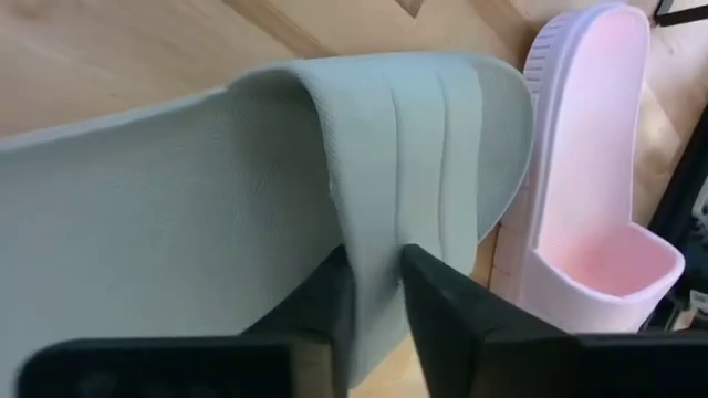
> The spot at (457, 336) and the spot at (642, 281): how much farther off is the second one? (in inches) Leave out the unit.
5
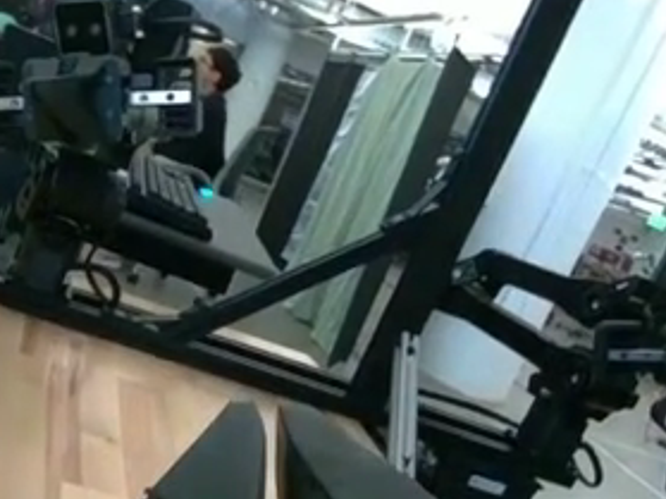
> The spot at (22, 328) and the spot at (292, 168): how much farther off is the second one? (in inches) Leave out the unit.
110
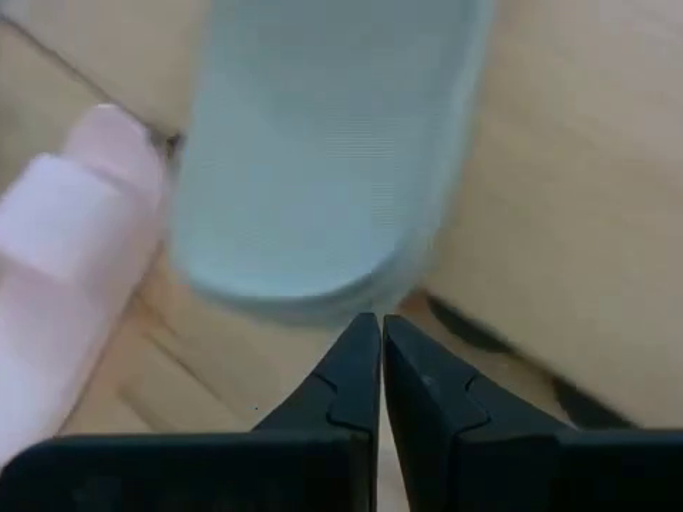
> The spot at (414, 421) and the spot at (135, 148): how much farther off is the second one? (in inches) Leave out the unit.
10
